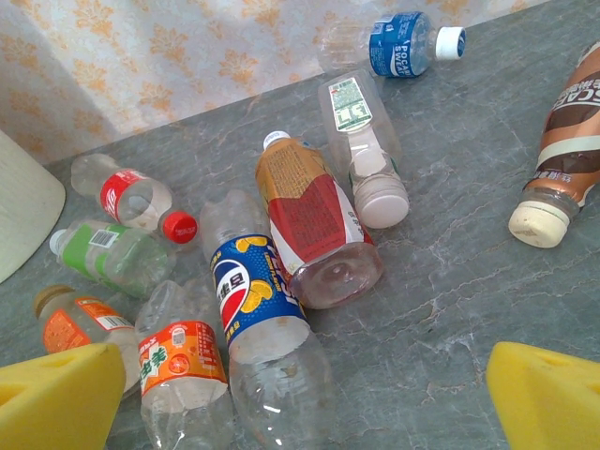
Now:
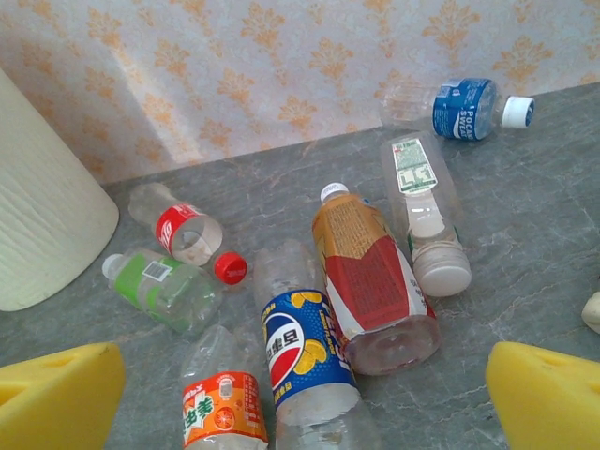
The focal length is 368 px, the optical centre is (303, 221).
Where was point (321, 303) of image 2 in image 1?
[266, 246]
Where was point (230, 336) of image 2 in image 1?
[180, 289]
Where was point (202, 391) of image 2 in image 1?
[156, 343]
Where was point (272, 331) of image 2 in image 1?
[220, 278]
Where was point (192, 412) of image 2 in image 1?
[147, 364]
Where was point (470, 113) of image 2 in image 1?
[404, 48]
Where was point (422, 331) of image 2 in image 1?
[364, 260]
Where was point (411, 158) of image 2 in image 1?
[347, 97]
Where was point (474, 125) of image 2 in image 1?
[410, 60]
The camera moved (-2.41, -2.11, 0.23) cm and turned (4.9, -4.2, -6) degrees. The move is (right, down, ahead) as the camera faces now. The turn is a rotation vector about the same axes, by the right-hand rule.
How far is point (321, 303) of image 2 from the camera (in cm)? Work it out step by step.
Same point in image 1: (266, 246)
Lens distortion: small
Corrected for the turn = (266, 246) rotated by (-4.9, 4.2, 6) degrees = (289, 275)
Shift in x = 289 − 321 = -32 px
Pixels from centre = 289 − 303 = -14 px
Depth = (focal length × move right − pixels from centre × move ahead) ÷ shift = (368 × (-2.41) − (-14) × 0.23) ÷ (-32) = (-886.88 − (-3.22)) ÷ (-32) = -883.66 ÷ (-32) = 27.6 cm
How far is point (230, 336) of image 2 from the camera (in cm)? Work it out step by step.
Same point in image 1: (180, 289)
Lens distortion: small
Corrected for the turn = (180, 289) rotated by (-4.9, 4.2, 6) degrees = (199, 308)
Shift in x = 199 − 230 = -31 px
Pixels from centre = 199 − 303 = -104 px
Depth = (focal length × move right − pixels from centre × move ahead) ÷ shift = (368 × (-2.41) − (-104) × 0.23) ÷ (-31) = (-886.88 − (-23.92)) ÷ (-31) = -862.96 ÷ (-31) = 27.8 cm
